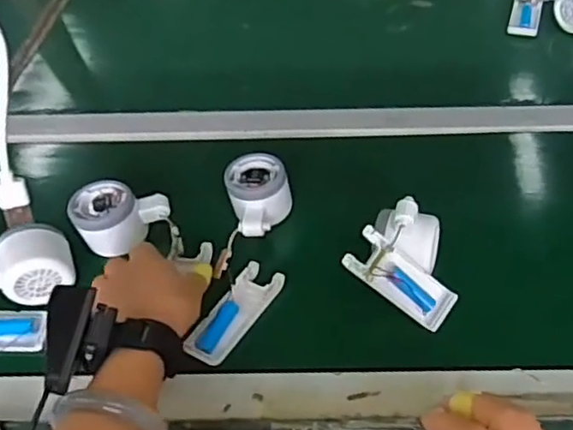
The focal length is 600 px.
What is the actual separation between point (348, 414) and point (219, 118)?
0.397 m

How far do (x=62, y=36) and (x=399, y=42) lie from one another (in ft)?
1.709

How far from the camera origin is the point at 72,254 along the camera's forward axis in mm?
615

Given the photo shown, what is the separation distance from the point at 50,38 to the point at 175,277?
0.638m

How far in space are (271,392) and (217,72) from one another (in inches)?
23.72

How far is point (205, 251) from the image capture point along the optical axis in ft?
1.991

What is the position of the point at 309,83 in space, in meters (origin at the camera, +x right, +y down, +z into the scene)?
(0.041, -0.192, 0.917)

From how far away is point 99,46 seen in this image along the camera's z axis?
3.341 ft

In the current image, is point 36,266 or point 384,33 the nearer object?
point 36,266

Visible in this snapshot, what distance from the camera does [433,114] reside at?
67.4 cm

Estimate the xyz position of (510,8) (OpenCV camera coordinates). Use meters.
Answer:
(0.313, -0.286, 0.818)

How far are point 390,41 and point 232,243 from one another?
16.80 inches

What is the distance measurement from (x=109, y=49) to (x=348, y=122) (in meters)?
0.481

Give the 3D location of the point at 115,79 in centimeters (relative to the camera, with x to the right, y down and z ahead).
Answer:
(-25.2, -20.5, 102.1)

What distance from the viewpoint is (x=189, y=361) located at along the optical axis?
52.1 centimetres

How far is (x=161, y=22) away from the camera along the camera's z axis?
986 mm

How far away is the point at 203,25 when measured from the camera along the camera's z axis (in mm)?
965

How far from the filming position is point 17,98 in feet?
3.476

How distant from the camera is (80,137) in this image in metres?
0.743
